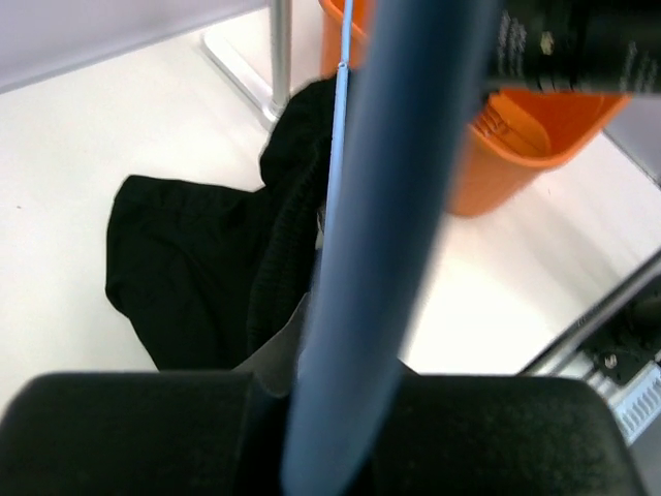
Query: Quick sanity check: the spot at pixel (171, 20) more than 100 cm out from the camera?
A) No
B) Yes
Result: A
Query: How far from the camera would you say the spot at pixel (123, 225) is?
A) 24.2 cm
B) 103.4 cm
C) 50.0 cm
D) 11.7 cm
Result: C
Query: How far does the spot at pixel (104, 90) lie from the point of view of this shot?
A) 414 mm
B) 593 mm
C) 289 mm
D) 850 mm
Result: B
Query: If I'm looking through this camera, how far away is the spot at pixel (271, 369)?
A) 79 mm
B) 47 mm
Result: A
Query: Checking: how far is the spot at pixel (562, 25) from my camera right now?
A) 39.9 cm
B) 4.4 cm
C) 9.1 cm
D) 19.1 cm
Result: D
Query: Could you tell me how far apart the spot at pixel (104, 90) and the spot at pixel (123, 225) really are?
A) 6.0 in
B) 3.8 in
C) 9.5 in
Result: C
